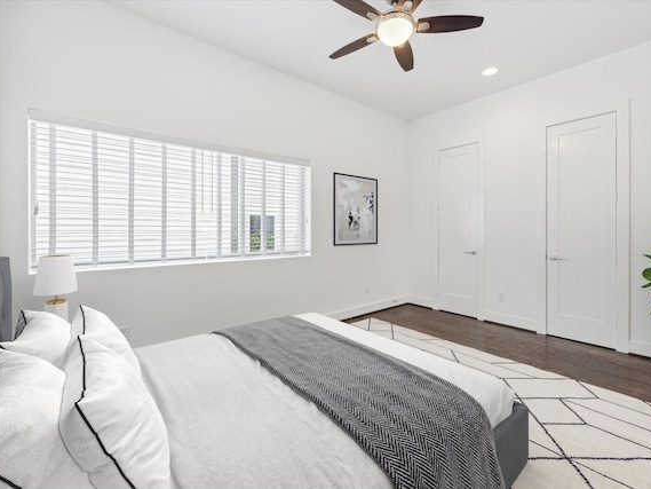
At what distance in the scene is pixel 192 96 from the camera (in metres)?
2.97

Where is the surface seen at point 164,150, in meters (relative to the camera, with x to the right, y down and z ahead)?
(-1.43, -0.84, 2.89)

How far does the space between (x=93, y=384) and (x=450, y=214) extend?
453 centimetres

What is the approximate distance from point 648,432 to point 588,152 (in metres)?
2.68

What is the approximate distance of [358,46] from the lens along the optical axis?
2.44m

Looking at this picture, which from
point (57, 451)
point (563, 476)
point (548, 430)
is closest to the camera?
point (57, 451)

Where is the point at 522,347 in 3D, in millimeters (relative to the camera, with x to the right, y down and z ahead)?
(2039, 1062, 3234)

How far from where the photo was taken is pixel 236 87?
10.6 ft

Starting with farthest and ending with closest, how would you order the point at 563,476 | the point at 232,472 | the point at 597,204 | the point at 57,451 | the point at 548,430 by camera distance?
the point at 597,204
the point at 548,430
the point at 563,476
the point at 232,472
the point at 57,451

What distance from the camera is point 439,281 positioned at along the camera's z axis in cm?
474

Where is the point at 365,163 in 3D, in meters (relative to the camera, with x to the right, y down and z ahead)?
(0.57, -1.14, 4.46)

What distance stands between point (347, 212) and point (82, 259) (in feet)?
9.22

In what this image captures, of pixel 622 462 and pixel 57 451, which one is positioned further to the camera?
pixel 622 462

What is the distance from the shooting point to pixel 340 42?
2986 mm

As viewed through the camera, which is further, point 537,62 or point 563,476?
point 537,62

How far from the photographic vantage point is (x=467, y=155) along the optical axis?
14.3 ft

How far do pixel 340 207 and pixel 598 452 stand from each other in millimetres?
3210

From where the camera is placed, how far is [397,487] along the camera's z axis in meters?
0.93

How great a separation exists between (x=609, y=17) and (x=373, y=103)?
97.7 inches

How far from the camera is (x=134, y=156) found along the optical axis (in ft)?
9.02

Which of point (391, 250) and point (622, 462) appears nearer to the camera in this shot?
point (622, 462)

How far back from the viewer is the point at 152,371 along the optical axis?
1.48m

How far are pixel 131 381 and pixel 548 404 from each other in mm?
2530
